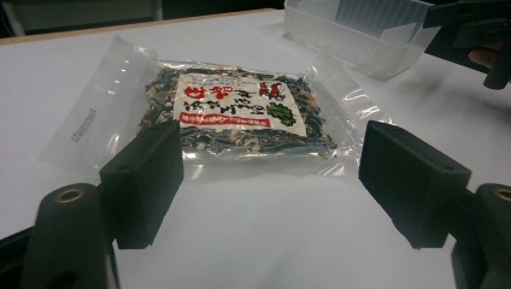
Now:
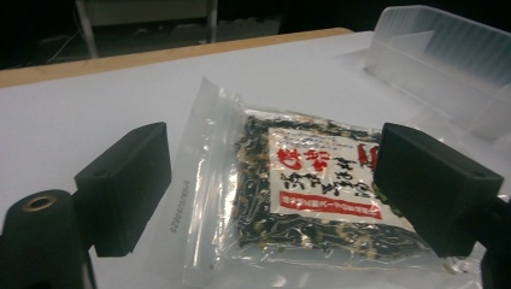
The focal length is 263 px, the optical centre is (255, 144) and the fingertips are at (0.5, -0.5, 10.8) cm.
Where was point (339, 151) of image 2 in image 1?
[242, 86]
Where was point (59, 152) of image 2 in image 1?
out of view
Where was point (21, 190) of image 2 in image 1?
out of view
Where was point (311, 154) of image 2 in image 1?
[215, 89]
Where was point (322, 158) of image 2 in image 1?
[225, 91]
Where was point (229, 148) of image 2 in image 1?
[141, 89]
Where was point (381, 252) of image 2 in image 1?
[265, 147]
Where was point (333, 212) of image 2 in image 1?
[227, 124]
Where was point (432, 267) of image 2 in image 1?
[308, 155]
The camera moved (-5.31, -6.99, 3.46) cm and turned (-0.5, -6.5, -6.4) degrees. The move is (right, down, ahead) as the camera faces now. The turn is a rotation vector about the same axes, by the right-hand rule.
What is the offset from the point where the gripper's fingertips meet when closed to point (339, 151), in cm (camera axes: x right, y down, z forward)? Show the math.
In image 1: (242, 86)
Lens distortion: small
Corrected for the turn = (242, 86) rotated by (0.5, 6.5, 6.4) degrees = (279, 84)
Parallax in y = 84 − 151 = -67 px
Pixels from centre = 84 − 144 = -60 px
Depth = (focal length × move down − pixels from centre × move ahead) / parallax = (263 × (-6.99) − (-60) × 3.46) / (-67) = (-1838.37 − (-207.6)) / (-67) = -1630.77 / (-67) = 24.3 cm
Right of the camera = (x − centre x) × depth / focal length = (339 − 255) × 24.3 / 263 = 7.8 cm
Down from the camera = (y − centre y) × depth / focal length = (151 − 144) × 24.3 / 263 = 0.6 cm
From the fingertips = (right, down, depth) − fingertips = (7.8, 0.6, 24.3) − (0.5, -0.5, 10.8) = (7.3, 1.1, 13.5) cm
Between the fingers? no
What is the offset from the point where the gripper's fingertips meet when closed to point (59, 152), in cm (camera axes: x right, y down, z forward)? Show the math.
In image 1: out of view, so can't triangulate
Depth by eye ≈ 21.5 cm
Right of the camera ≈ -16.2 cm
Down from the camera ≈ 0.6 cm
From the fingertips = (right, down, depth) − fingertips = (-16.2, 0.6, 21.5) − (0.5, -0.5, 10.8) = (-16.7, 1.1, 10.7) cm
Between the fingers? no
